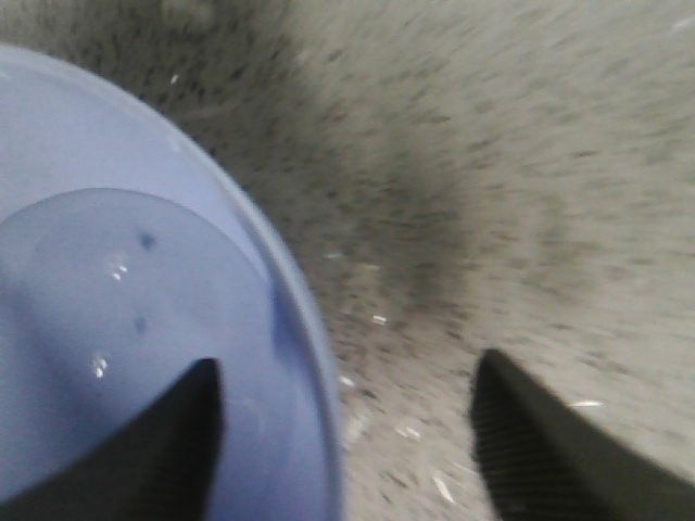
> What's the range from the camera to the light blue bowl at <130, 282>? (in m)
0.154
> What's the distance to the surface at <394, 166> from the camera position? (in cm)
15.6
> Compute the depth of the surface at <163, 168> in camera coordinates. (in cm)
14.9
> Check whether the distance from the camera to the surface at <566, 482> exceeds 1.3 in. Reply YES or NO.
YES
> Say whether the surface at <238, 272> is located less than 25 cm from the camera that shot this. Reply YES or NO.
YES
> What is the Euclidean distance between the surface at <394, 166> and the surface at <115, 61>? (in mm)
94
